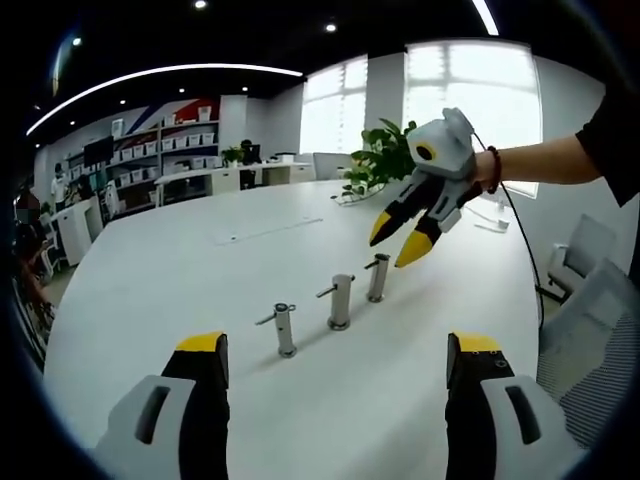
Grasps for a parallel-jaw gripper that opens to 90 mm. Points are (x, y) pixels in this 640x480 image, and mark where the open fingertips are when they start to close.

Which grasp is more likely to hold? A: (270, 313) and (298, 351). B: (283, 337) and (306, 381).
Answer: A

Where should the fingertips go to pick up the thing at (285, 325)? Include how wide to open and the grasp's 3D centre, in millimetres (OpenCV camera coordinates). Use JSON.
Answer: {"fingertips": [[253, 330], [306, 334]], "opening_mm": 51, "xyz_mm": [-49, 83, 181]}

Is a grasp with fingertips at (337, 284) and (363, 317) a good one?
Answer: Yes

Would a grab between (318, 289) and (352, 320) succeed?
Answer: Yes

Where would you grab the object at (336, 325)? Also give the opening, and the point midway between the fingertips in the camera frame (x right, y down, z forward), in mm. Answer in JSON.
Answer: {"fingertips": [[311, 294], [369, 311]], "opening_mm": 68, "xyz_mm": [7, 64, 225]}

